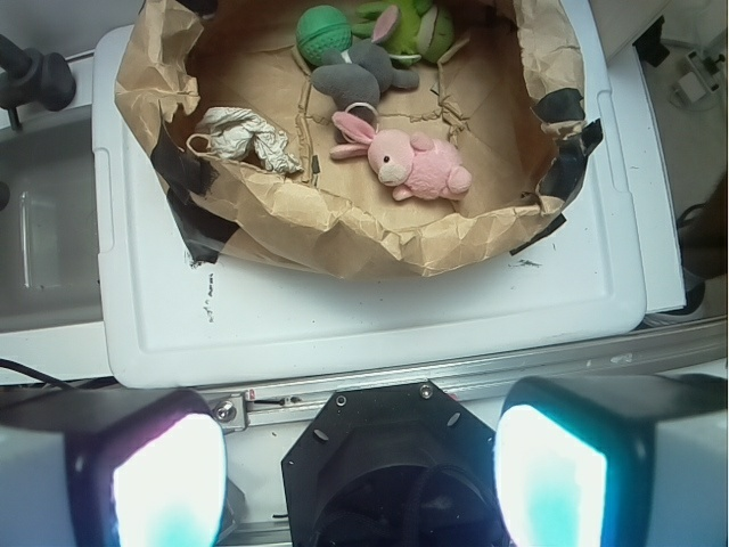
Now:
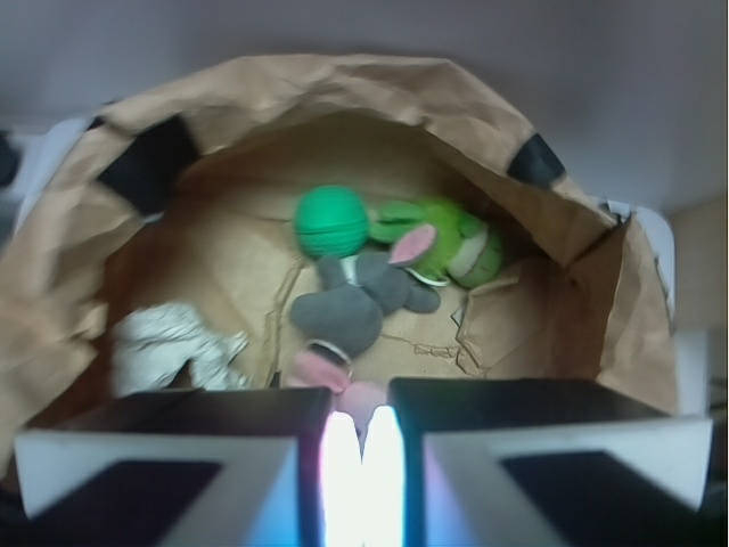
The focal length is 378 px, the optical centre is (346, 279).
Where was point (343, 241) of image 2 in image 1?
[336, 38]
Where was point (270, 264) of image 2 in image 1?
[289, 83]
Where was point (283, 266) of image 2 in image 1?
[298, 81]
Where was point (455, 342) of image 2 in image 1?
[438, 107]
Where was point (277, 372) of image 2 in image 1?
[314, 155]
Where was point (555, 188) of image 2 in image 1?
out of view
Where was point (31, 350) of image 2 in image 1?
[159, 96]
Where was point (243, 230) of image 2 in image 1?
[262, 67]
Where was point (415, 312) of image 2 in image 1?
[403, 91]
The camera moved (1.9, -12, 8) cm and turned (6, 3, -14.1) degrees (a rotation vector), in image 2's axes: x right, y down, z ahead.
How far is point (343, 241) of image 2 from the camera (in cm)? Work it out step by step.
Same point in image 1: (336, 38)
Lens distortion: too large to triangulate
Estimated depth: about 19.1 cm
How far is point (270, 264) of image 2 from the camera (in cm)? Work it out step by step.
Same point in image 1: (289, 83)
Lens distortion: small
With the camera's turn undone = (289, 83) rotated by (-6, -3, 14.1) degrees = (315, 120)
Parallax in y = 120 - 264 = -144 px
Pixels from centre = 120 - 279 = -159 px
Depth = (focal length * move down - pixels from centre * move ahead) / parallax = (378 * (-12) - (-159) * 8) / (-144) = (-4536 - (-1272)) / (-144) = -3264 / (-144) = 22.7 cm
